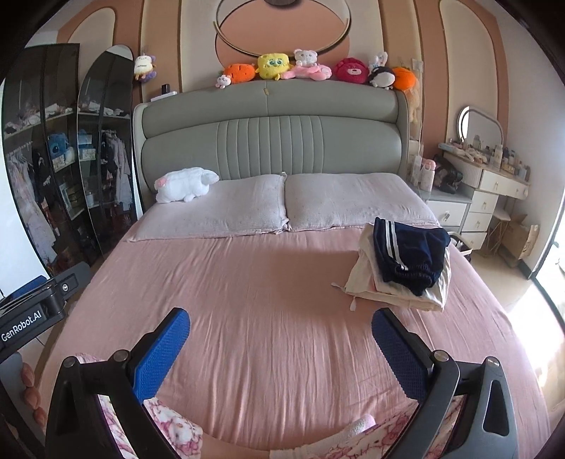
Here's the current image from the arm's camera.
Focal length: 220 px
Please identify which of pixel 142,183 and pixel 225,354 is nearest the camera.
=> Pixel 225,354.
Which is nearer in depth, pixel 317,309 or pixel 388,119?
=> Pixel 317,309.
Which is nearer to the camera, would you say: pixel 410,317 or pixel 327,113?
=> Pixel 410,317.
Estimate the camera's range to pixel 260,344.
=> 46.5cm.
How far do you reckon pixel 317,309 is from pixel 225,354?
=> 25.7cm.
